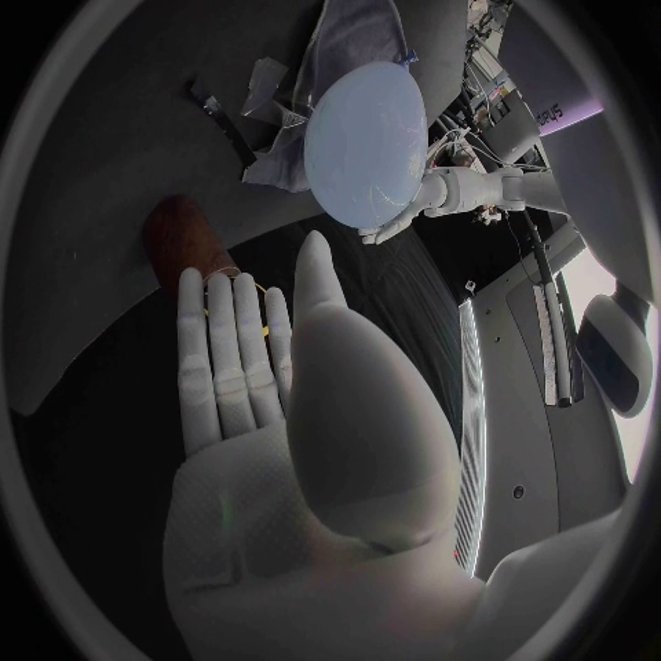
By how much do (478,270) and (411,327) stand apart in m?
1.881

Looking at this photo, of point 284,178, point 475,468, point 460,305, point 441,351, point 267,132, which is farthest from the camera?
point 460,305

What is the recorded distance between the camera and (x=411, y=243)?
1.928 metres

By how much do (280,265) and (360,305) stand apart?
0.467 metres

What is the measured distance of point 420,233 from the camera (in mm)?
2340

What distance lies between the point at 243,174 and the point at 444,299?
96.18 inches

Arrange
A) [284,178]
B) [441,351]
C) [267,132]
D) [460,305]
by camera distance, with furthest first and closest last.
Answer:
[460,305]
[441,351]
[284,178]
[267,132]

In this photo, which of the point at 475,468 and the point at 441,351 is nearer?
the point at 475,468

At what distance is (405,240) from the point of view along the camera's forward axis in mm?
1839

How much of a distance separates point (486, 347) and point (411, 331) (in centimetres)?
121.6

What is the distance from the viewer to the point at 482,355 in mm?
1583

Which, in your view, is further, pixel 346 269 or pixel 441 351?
pixel 441 351

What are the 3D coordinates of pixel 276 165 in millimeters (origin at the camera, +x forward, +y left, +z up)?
(242, 77, 206)

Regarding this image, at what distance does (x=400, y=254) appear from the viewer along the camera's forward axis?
62.99 inches

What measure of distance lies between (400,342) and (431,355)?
0.473m

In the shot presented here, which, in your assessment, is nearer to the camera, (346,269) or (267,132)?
(267,132)

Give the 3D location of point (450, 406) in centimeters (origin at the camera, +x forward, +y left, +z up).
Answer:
(132.7, -108.6, -53.4)

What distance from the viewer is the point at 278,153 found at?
225mm

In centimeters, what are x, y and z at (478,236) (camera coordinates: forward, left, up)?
(190.5, -211.4, 103.2)

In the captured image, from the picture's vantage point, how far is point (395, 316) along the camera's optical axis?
1.206 m

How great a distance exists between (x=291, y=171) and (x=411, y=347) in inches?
46.54

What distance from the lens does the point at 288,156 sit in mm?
242

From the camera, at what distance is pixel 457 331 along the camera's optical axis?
2.018 meters
